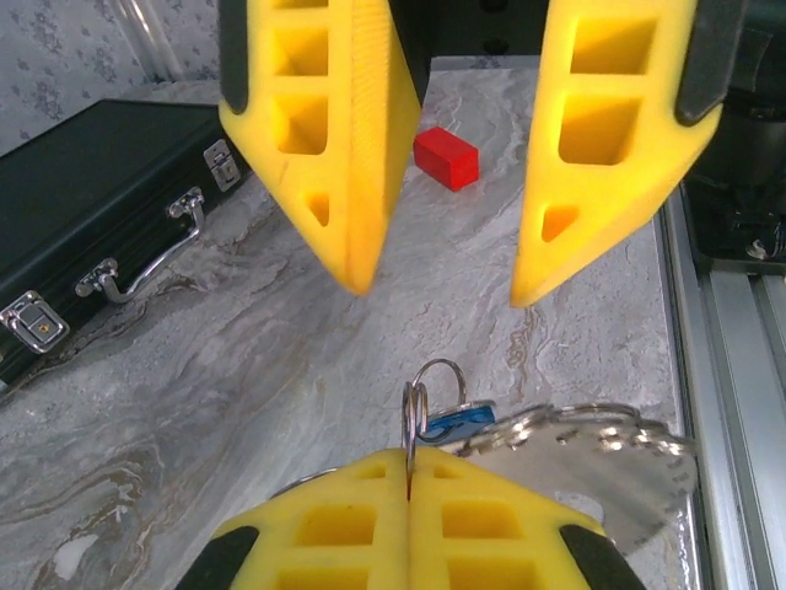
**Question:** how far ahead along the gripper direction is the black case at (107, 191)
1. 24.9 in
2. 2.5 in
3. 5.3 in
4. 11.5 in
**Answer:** 4

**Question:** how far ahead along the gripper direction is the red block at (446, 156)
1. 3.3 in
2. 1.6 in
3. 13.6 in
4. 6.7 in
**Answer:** 3

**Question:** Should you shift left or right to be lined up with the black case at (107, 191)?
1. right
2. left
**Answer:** 2

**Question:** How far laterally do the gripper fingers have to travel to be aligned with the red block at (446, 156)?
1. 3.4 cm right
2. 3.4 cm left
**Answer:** 1

